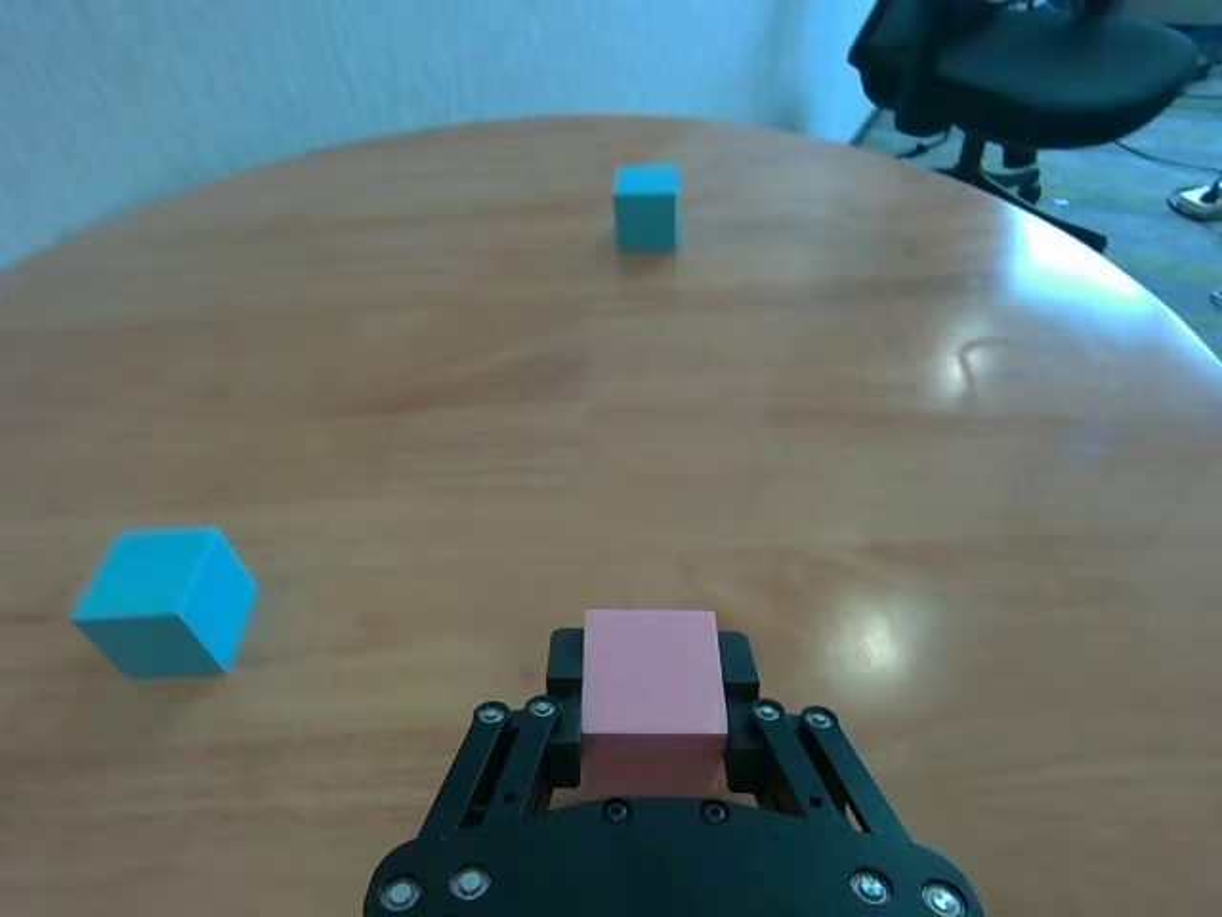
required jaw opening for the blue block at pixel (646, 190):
29 millimetres
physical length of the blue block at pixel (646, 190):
41 millimetres
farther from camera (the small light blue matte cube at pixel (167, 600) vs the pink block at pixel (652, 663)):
the small light blue matte cube
